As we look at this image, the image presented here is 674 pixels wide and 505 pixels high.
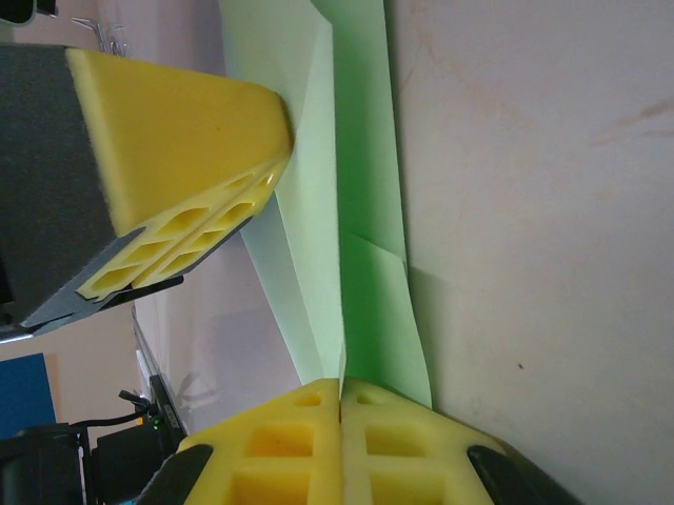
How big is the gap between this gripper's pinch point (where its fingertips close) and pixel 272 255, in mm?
58

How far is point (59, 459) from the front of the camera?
0.337 metres

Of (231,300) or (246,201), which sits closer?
(246,201)

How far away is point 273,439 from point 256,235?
3.35 inches

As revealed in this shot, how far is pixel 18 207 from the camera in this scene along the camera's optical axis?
0.080m

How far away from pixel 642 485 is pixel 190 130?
88 mm

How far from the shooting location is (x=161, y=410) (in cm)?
41.4

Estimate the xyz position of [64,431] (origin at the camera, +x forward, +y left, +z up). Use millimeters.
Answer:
(357, 235, -156)

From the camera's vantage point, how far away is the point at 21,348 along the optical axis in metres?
0.575

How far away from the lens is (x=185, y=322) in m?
0.288

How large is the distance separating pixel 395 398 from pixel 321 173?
0.048 m

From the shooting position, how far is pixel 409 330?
0.080 metres

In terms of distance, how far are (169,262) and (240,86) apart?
5.0 cm

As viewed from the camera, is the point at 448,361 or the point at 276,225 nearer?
the point at 448,361

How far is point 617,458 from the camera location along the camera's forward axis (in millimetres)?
52

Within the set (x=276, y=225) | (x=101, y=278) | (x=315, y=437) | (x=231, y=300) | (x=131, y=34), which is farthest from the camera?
(x=131, y=34)

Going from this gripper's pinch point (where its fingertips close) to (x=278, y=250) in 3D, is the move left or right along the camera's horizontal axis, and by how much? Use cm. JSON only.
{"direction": "left", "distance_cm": 1.9}

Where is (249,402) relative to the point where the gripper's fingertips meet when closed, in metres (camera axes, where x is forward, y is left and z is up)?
(0.091, 0.040, -0.034)

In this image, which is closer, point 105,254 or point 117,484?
point 105,254

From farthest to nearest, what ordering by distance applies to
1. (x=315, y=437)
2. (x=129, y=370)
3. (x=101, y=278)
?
1. (x=129, y=370)
2. (x=101, y=278)
3. (x=315, y=437)

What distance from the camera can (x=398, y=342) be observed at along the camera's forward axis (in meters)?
0.081

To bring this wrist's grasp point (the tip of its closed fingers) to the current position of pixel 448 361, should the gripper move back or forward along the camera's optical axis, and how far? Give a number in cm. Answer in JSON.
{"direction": "back", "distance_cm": 1.9}

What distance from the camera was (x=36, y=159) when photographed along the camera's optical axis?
0.253 feet

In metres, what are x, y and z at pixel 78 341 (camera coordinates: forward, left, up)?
(0.617, 0.386, -0.134)

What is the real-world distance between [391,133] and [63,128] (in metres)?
0.060

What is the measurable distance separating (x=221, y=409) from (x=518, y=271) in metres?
0.212

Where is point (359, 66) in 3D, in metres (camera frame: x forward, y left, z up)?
(0.081, -0.005, 0.036)
